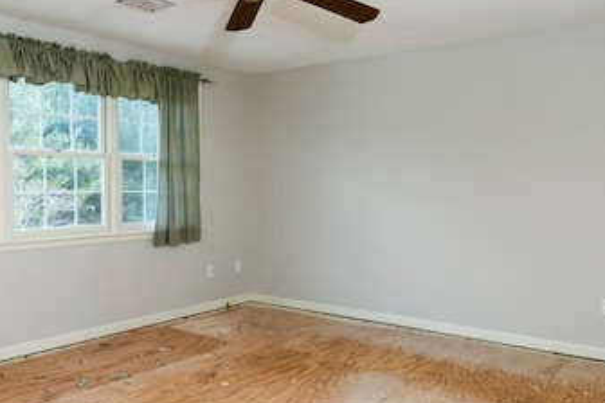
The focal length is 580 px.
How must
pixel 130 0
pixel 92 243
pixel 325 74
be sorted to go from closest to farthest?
pixel 130 0 → pixel 92 243 → pixel 325 74

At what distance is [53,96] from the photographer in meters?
4.42

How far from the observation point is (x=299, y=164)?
19.8ft

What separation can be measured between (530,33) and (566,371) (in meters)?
2.57

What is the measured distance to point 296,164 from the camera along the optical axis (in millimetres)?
6064

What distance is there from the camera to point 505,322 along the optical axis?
4905mm

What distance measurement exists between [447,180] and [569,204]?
38.2 inches

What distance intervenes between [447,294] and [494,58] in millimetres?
1997

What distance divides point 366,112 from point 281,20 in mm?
1605

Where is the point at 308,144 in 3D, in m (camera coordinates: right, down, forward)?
(0.04, -0.57, 5.99)

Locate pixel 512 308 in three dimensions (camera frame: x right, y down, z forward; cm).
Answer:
(170, 89, 488)

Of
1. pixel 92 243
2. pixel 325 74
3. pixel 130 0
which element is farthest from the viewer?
pixel 325 74

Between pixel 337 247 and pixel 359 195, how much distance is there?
568 mm

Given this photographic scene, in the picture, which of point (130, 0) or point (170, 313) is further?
point (170, 313)

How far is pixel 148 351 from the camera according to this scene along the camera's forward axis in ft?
14.2

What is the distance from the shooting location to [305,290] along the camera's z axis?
602 cm

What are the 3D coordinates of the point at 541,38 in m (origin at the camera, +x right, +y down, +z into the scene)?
(1.81, -1.23, 4.77)

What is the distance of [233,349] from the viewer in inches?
176

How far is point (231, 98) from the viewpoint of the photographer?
6098mm

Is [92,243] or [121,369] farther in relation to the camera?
[92,243]

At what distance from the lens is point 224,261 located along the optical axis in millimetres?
6002

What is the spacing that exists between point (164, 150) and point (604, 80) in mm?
3529
